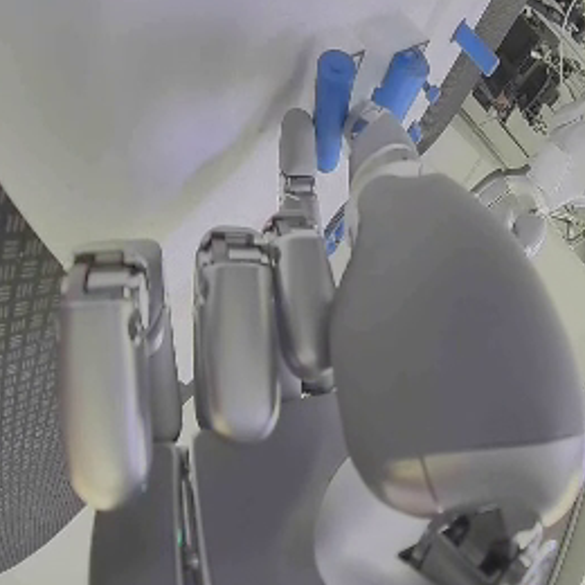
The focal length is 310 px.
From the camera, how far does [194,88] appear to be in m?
0.084

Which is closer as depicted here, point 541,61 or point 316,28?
point 316,28

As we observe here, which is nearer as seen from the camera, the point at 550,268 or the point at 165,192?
the point at 165,192

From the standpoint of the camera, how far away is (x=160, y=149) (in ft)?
0.303

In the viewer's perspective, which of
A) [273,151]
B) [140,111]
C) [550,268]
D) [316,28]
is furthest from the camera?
[550,268]

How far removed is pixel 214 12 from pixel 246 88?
0.032 m

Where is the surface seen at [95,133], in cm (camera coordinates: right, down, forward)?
(-5.6, -3.1, 7.0)

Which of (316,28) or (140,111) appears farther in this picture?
(316,28)

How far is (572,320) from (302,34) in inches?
61.24

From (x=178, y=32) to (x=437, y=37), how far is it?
207 millimetres

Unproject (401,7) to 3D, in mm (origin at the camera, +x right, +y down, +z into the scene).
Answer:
(54, -118, 119)

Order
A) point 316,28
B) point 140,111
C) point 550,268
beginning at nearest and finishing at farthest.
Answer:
point 140,111 → point 316,28 → point 550,268

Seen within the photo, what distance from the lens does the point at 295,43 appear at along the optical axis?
96mm

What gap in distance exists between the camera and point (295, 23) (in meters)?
0.089

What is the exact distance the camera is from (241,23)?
0.249ft

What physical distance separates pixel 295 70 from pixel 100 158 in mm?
78

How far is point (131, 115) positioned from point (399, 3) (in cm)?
13.3

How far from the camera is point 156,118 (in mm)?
82

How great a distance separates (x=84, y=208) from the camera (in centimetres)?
8.5

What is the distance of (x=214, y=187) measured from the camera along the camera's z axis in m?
0.131

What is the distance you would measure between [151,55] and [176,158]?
0.037m

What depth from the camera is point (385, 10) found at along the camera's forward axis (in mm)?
113

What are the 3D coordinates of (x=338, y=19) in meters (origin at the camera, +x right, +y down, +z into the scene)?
(0.016, -0.088, 0.100)
